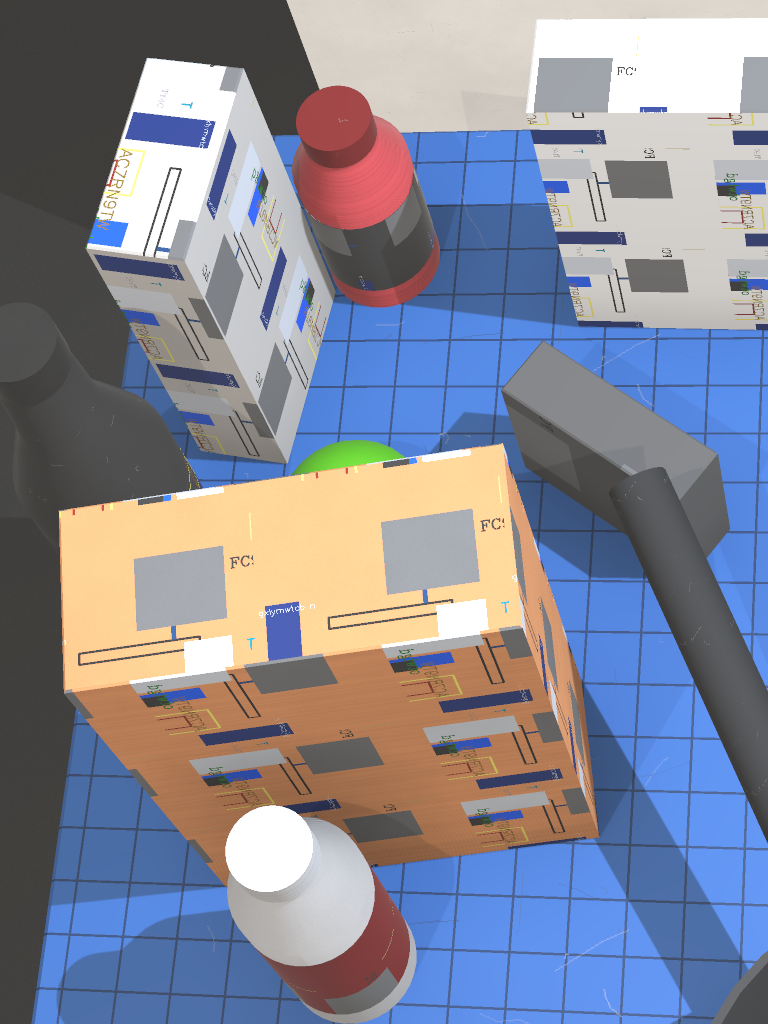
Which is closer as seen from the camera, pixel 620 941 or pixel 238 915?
pixel 238 915

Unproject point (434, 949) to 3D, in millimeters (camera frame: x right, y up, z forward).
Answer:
(19, -167, 1014)

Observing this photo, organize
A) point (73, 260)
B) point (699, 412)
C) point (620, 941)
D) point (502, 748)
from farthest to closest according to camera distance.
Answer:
point (73, 260)
point (699, 412)
point (620, 941)
point (502, 748)

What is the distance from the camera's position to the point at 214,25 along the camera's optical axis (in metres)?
2.025

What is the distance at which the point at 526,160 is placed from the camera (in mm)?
1150

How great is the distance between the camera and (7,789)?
179.8 cm

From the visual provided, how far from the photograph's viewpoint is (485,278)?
1.130 metres

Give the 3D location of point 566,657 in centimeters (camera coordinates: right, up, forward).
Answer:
(6.8, -5.4, 98.7)

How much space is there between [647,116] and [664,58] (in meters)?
0.023

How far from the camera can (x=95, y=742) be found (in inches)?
42.34

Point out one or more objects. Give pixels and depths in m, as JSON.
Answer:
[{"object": "box", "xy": [334, 657], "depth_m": 0.834}]

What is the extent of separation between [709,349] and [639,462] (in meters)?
0.113

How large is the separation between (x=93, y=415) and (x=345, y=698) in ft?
0.462

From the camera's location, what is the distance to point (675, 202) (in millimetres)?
1010

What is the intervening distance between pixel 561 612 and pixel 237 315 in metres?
0.176

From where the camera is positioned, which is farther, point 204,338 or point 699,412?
point 699,412

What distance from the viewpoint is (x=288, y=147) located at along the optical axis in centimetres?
117.6

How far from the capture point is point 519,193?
1144 mm
